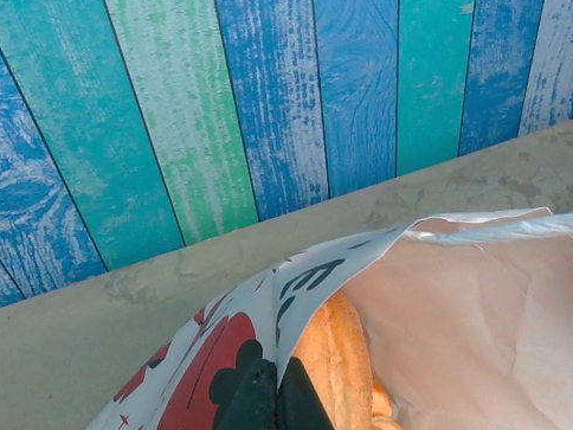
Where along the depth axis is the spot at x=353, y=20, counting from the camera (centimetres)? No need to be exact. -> Looks like 48 centimetres.
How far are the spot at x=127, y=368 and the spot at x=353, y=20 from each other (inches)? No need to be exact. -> Roughly 16 inches in a straight line.
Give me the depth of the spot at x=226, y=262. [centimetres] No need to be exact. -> 50 centimetres, roughly.
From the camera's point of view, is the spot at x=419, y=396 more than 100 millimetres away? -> yes
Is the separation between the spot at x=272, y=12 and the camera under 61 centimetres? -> yes
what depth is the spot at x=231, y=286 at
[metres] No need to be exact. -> It's 0.48 metres away.
